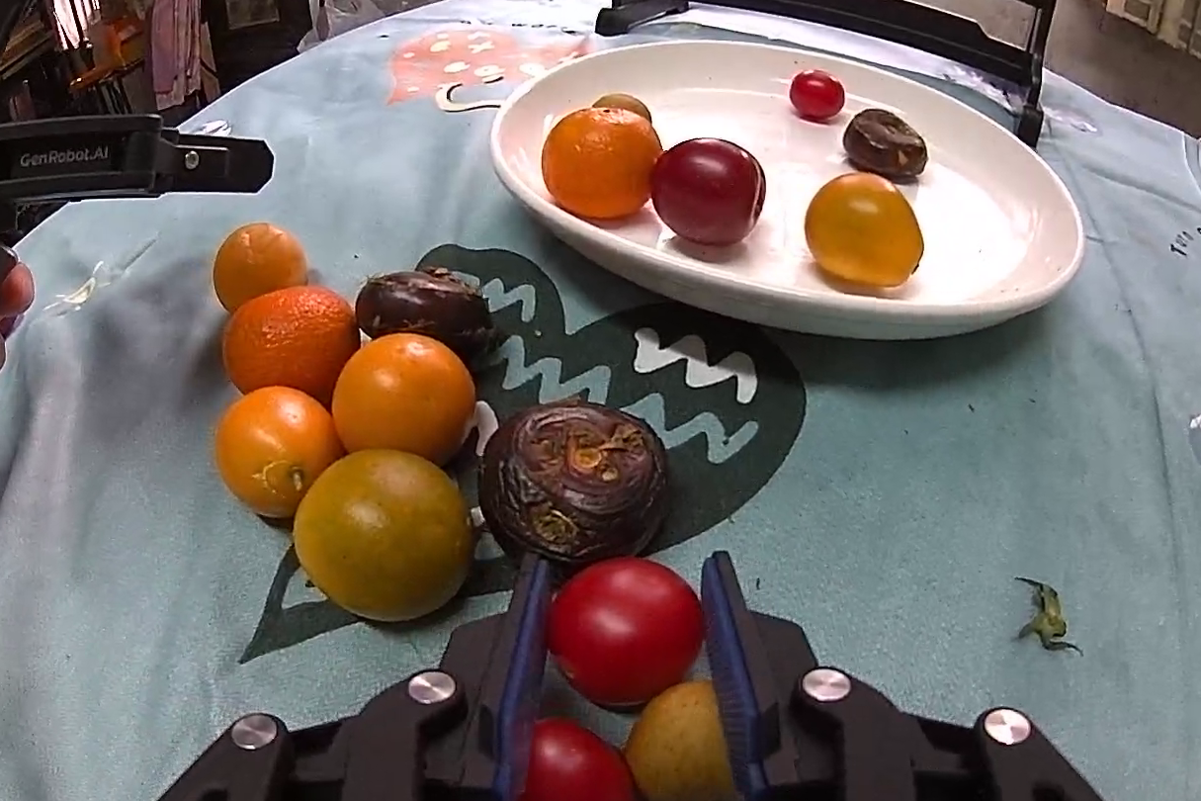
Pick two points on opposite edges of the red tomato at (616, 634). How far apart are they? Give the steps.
Actual size ≈ 3.1 cm
Edge pixels: (560, 671), (692, 587)
Size in pixels = √((692 - 560)² + (671 - 587)²) = 156 px
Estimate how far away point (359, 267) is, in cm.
21.9
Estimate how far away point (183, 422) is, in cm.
16.8
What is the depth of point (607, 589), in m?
0.111
